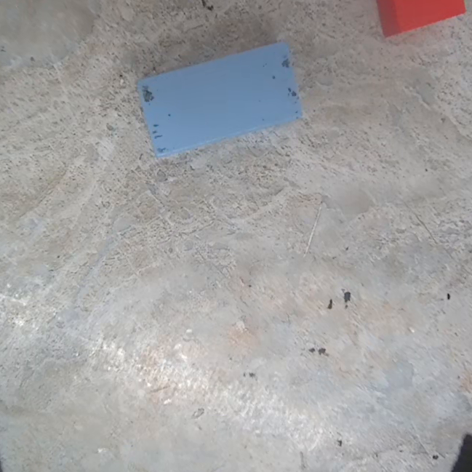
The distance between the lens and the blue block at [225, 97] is 19 cm.
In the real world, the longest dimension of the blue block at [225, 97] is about 6 cm.
